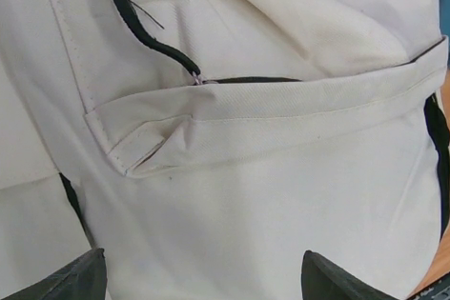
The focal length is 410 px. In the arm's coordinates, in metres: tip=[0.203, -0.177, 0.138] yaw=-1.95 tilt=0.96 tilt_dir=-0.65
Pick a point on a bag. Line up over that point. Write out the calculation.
Bag: at (220, 98)
Spot straight below the gripper: (150, 243)
Error right in the image ≈ 0.017 m
Error up in the image ≈ 0.067 m
Image right, in the arm's axes = (cos(yaw), sin(yaw)) = (cos(-1.95), sin(-1.95)) = (-0.370, -0.929)
Image up, in the arm's axes = (-sin(yaw), cos(yaw)) = (0.929, -0.370)
Move = error right * image right + error up * image up = 0.017 * (-0.370, -0.929) + 0.067 * (0.929, -0.370) = (0.056, -0.041) m
Target = tip + move = (0.203, -0.177) + (0.056, -0.041) = (0.259, -0.218) m
Length of the move = sqrt(0.056^2 + (-0.041)^2) = 0.069 m
Already lined up (within 0.02 m)? 0.069 >= 0.02, so no
